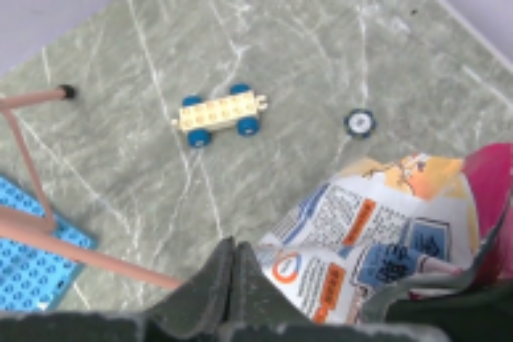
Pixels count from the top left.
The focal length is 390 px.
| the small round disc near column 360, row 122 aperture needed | 3.9 cm |
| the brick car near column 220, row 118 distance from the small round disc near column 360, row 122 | 17.4 cm |
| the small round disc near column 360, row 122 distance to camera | 48.3 cm |
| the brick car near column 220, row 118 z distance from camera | 47.8 cm |
